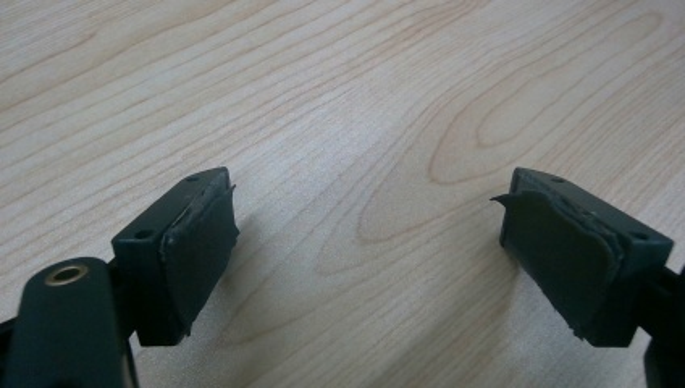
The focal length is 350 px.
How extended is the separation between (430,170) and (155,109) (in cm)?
9.6

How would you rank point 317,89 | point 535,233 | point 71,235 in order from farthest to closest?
point 317,89
point 71,235
point 535,233

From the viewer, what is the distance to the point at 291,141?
0.115 meters

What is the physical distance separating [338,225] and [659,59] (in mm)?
137

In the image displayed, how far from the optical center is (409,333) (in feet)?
0.297

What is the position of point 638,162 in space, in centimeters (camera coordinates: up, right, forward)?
(1.0, 9.6, 11.2)

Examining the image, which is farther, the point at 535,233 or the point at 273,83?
the point at 273,83

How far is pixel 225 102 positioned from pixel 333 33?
51mm

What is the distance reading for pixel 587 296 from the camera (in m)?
0.064

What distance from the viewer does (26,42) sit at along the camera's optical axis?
0.438 feet

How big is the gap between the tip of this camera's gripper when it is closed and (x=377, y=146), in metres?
0.022

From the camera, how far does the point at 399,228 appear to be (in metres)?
0.102

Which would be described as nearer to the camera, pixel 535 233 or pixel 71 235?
pixel 535 233

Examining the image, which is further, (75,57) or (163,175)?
(75,57)

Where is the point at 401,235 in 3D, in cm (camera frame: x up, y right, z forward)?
(-1.2, 1.8, 10.2)

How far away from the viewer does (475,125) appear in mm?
118

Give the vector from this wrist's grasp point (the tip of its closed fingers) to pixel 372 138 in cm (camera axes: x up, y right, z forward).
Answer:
(2.5, 0.0, 0.3)

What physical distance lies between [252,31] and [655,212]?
15.0 centimetres

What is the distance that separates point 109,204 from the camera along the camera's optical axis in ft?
0.347

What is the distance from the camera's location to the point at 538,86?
0.125 metres

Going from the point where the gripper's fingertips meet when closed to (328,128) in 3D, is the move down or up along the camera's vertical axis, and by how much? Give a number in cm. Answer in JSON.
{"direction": "up", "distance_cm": 2.8}

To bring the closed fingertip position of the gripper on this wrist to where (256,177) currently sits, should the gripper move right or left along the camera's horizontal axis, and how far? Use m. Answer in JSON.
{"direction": "left", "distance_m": 0.037}

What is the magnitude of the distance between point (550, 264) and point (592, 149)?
6.3 centimetres

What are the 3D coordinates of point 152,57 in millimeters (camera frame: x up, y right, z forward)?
(51, -71, 131)

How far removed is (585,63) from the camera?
0.129 m

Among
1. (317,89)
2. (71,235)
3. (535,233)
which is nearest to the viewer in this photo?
(535,233)

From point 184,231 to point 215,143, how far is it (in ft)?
0.182
